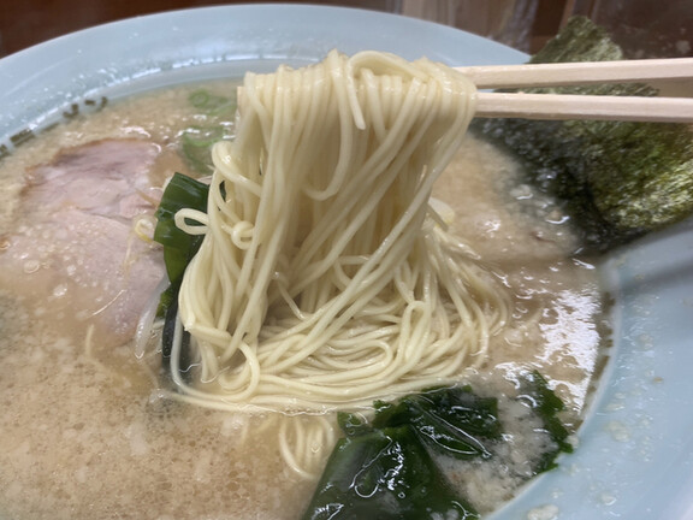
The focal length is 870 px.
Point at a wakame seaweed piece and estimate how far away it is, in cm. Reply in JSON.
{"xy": [177, 254], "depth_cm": 24.1}
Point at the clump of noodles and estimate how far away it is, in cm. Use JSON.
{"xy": [336, 247], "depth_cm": 22.4}
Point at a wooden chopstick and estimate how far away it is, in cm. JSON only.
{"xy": [582, 107], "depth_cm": 21.6}
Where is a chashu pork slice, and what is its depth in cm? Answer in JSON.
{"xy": [83, 236], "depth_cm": 26.6}
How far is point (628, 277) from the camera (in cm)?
24.5
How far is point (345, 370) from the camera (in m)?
0.229
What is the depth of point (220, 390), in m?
0.229
